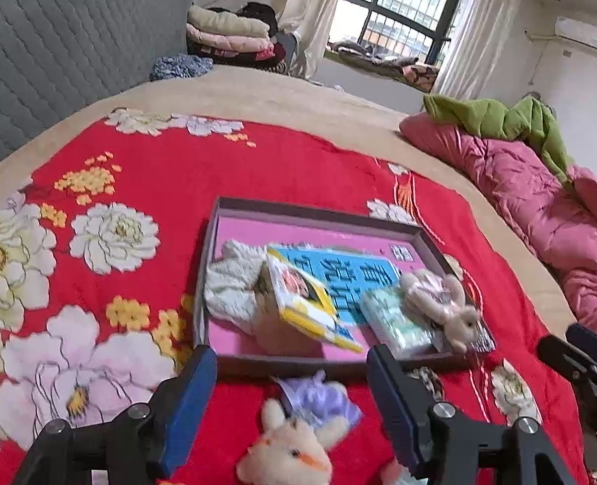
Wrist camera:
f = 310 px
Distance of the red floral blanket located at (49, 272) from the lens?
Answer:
Looks like 21.8 cm.
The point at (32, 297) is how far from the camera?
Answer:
Approximately 19.5 cm.
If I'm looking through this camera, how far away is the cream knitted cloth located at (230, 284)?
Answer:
Close to 26.1 cm.
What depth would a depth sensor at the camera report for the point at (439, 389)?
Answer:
That's 21.9 cm.
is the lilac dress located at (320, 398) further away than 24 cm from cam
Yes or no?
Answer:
no
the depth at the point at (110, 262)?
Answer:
It's about 25.6 cm away.
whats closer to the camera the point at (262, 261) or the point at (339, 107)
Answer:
That would be the point at (262, 261).
